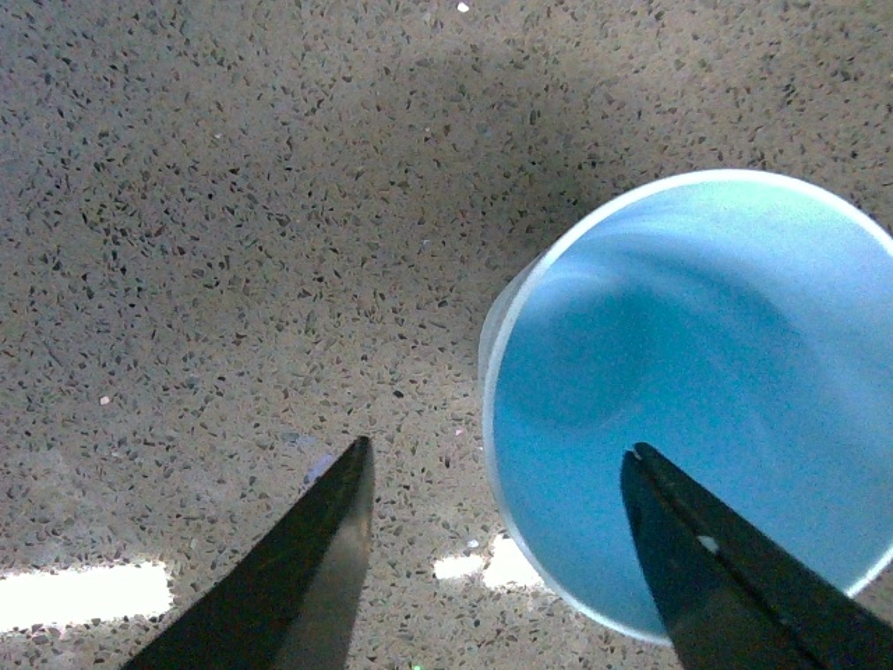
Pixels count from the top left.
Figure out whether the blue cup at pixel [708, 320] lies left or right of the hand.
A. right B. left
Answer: A
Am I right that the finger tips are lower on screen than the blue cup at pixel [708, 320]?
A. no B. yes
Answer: B
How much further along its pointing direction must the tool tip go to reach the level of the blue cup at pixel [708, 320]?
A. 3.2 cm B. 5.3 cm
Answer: B
